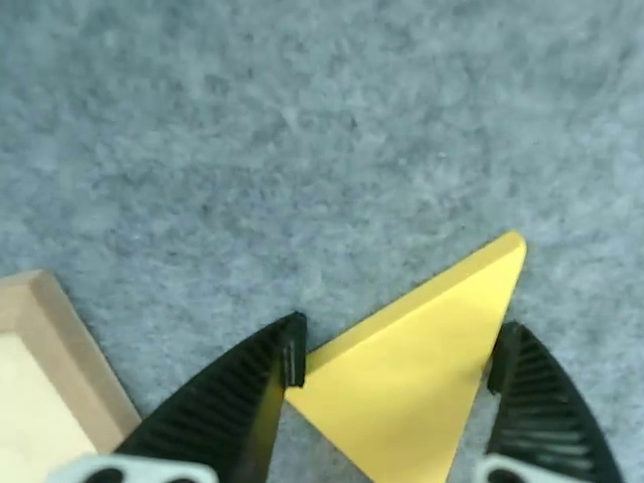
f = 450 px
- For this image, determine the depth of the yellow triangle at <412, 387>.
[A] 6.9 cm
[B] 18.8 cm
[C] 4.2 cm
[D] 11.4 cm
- [D] 11.4 cm
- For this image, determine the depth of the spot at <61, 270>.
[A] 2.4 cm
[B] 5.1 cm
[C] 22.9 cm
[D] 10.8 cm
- [D] 10.8 cm
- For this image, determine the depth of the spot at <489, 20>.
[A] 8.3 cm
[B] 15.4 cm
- [A] 8.3 cm
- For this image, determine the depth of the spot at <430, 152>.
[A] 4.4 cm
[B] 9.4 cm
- [B] 9.4 cm
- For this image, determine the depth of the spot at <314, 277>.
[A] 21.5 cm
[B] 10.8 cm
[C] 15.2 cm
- [B] 10.8 cm
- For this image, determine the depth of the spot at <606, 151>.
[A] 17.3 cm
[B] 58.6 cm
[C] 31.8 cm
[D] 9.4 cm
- [D] 9.4 cm
